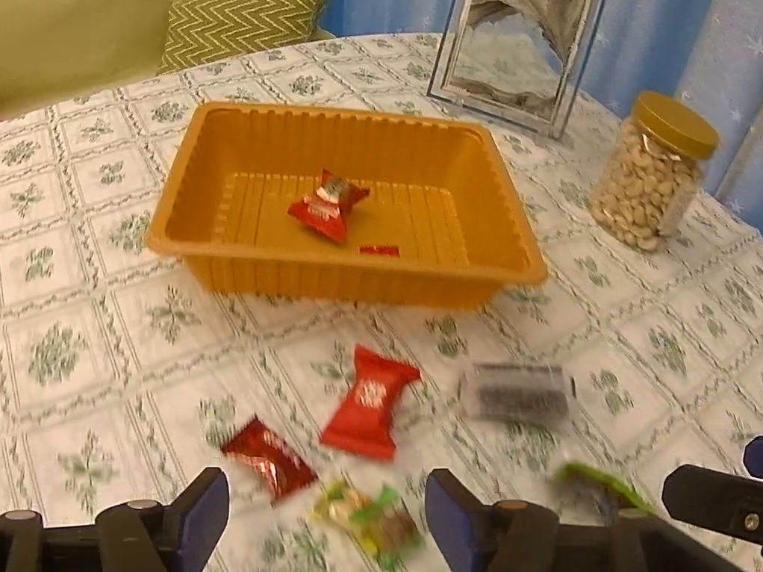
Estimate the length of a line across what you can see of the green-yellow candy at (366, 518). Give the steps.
Actual span: about 3.7 cm
Edge pixels: (351, 540), (390, 486)
Span in the image = sqrt((390 - 351)^2 + (540 - 486)^2) = 67 px
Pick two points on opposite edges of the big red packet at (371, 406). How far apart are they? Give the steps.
Actual span: about 6.3 cm
Edge pixels: (353, 454), (390, 359)
Span in the image = sqrt((390 - 353)^2 + (454 - 359)^2) = 102 px
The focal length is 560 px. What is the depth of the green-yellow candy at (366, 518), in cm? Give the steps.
Distance from the camera = focal length * actual span / span in the image = 560 * 3.7 / 67 = 30.9 cm
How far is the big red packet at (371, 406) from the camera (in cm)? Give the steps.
Distance from the camera = focal length * actual span / span in the image = 560 * 6.3 / 102 = 34.6 cm
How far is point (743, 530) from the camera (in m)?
0.13
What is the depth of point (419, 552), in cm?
29.6
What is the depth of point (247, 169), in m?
0.50
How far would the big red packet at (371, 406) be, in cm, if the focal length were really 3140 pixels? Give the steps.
Distance from the camera = focal length * actual span / span in the image = 3140 * 6.3 / 102 = 193.9 cm
